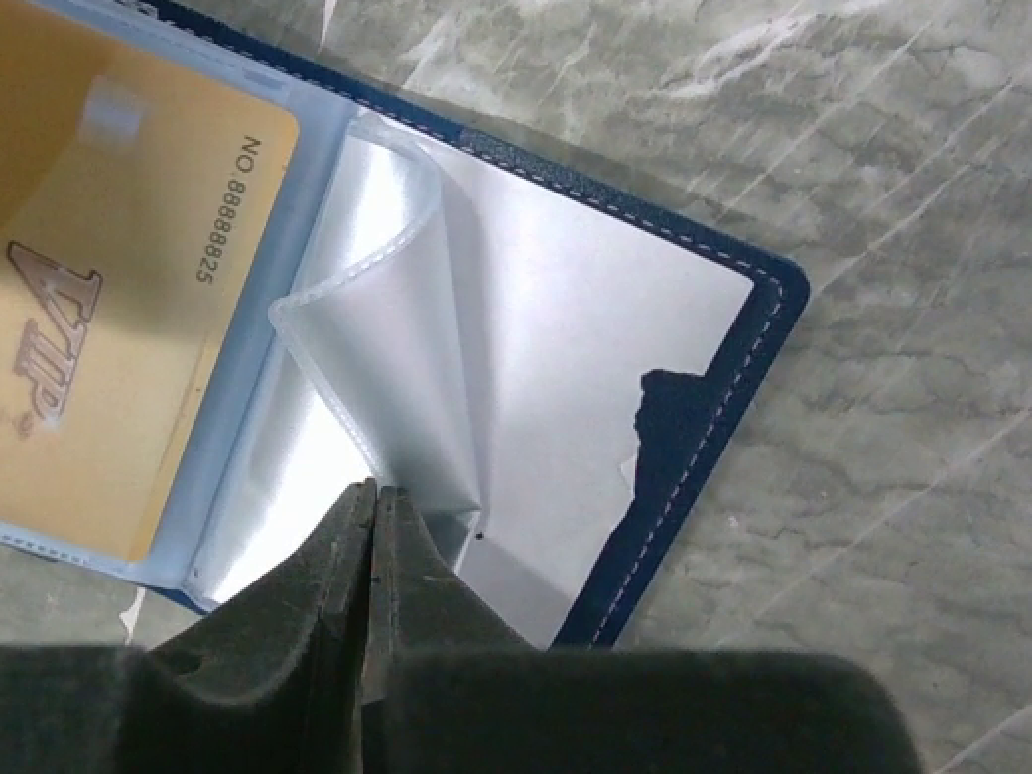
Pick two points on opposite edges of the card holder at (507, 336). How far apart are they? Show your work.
Real size ≈ 9.8 cm
Opposite edges: (141, 581), (348, 80)
Apparent size = √((348 − 141)² + (581 − 80)²) = 542 px
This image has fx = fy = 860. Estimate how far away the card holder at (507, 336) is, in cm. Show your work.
Distance = focal length × real size ÷ apparent size = 860 × 9.8 ÷ 542 = 15.5 cm
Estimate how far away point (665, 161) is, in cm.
13.4
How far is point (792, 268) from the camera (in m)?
0.13
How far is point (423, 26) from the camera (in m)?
0.14
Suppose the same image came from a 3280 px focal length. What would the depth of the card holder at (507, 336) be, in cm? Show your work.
Distance = focal length × real size ÷ apparent size = 3280 × 9.8 ÷ 542 = 59.3 cm
